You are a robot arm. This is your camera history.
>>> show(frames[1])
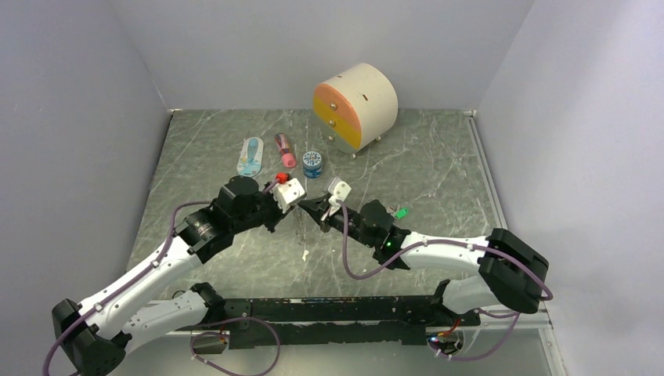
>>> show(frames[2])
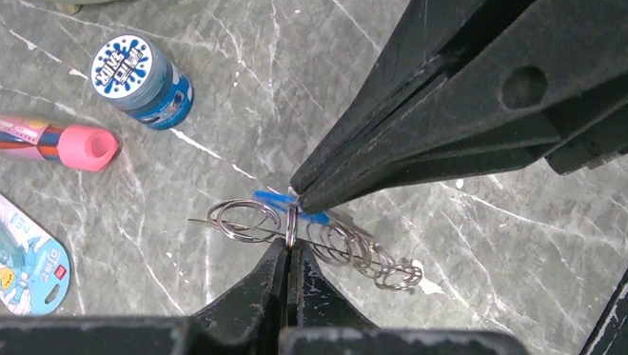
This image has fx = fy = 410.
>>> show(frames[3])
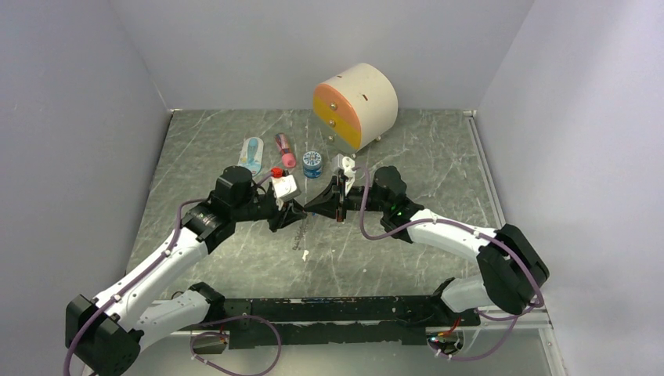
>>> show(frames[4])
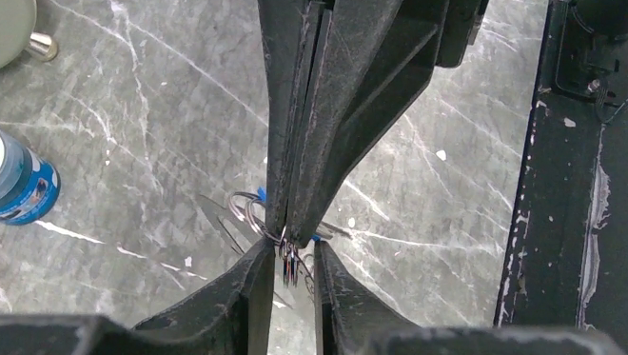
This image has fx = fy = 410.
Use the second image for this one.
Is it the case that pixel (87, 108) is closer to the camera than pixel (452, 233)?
nope
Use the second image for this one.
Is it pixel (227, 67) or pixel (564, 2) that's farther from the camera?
As for pixel (227, 67) and pixel (564, 2), the farther away is pixel (227, 67).
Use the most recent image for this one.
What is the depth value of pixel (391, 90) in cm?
Looking through the camera, pixel (391, 90) is about 13.9 cm away.
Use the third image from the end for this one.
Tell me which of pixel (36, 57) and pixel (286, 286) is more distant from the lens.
Of pixel (36, 57) and pixel (286, 286), the one sitting further away is pixel (36, 57).
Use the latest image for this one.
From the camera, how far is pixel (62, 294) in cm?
Along the camera's viewing axis, pixel (62, 294) is 32.7 cm out.
